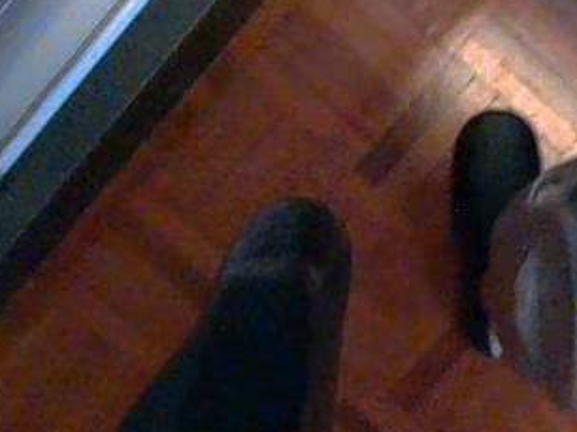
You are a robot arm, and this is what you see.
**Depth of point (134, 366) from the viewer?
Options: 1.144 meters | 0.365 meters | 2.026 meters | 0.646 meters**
0.646 meters

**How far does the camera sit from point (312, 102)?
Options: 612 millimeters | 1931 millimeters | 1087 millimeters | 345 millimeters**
612 millimeters

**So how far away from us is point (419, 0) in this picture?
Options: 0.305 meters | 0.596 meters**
0.596 meters

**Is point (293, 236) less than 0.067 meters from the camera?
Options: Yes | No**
No

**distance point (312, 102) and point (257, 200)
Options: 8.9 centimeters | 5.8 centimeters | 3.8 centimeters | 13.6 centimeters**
8.9 centimeters

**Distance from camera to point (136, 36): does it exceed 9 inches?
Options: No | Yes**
Yes

